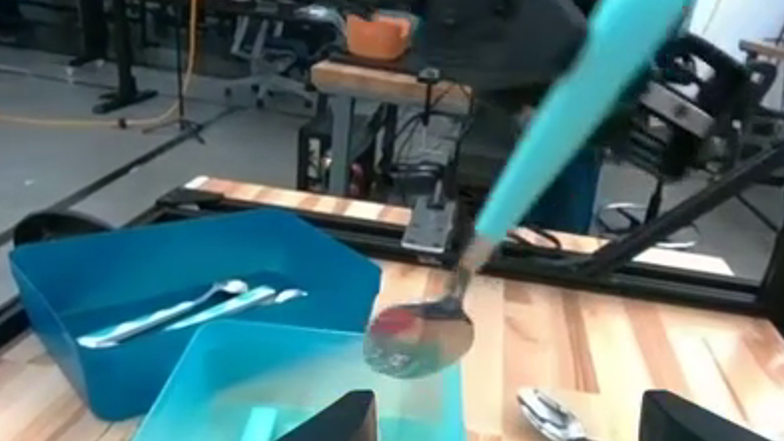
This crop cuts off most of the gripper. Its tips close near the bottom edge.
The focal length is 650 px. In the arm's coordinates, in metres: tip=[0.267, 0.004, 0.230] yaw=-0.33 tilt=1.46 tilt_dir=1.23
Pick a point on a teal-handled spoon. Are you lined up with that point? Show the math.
Teal-handled spoon: pixel (573, 112)
Spot straight below the gripper: below the image
Offset right in the image ≈ 0.020 m
Offset up in the image ≈ 0.105 m
Image right, in the arm's axes = (cos(yaw), sin(yaw)) = (cos(-0.33), sin(-0.33)) = (0.946, -0.324)
Image up, in the arm's axes = (-sin(yaw), cos(yaw)) = (0.324, 0.946)
Move = offset right × image right + offset up × image up = 0.020 × (0.946, -0.324) + 0.105 × (0.324, 0.946) = (0.053, 0.093) m
New position = tip + move = (0.267, 0.004) + (0.053, 0.093) = (0.320, 0.097) m
Length of the move = √(0.053² + 0.093²) = 0.107 m
Lined up (within 0.02 m)? 0.107 ≥ 0.02, so no
